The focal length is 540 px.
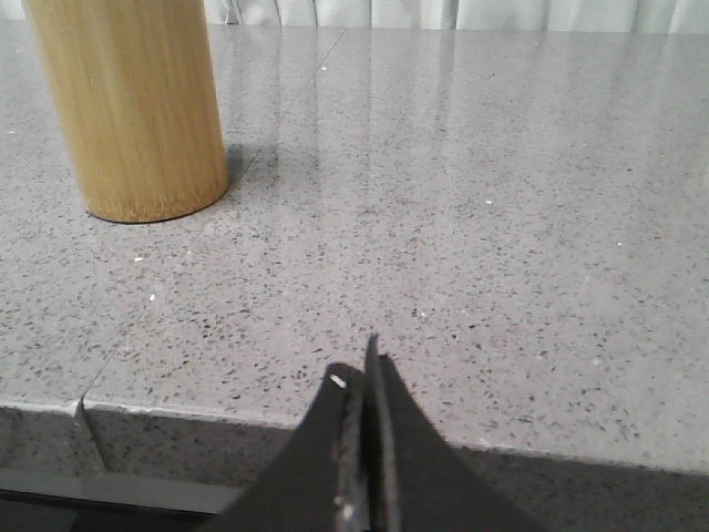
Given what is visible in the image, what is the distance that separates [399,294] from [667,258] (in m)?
0.130

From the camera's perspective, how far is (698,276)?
0.245 m

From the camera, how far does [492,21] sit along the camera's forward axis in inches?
27.21

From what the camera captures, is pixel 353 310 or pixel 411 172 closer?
pixel 353 310

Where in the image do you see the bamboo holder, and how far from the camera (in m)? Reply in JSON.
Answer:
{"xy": [127, 105], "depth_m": 0.256}

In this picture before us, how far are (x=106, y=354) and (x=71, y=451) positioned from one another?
0.116 feet

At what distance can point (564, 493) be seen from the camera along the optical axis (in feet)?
0.574

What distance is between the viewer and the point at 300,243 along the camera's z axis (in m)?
0.271

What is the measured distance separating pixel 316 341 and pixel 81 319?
0.097m

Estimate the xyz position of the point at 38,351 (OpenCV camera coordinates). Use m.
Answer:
(-0.118, 0.037, 0.208)

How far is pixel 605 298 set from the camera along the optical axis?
0.233m

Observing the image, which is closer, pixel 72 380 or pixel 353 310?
pixel 72 380

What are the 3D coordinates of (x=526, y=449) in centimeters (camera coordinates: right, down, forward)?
(5.4, 6.1, 17.0)

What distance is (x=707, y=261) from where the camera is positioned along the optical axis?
0.838 feet

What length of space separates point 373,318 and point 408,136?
0.203m

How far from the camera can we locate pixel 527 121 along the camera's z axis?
0.415m

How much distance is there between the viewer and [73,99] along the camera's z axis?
256 mm

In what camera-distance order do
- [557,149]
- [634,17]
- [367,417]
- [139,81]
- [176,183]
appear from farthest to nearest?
[634,17]
[557,149]
[176,183]
[139,81]
[367,417]
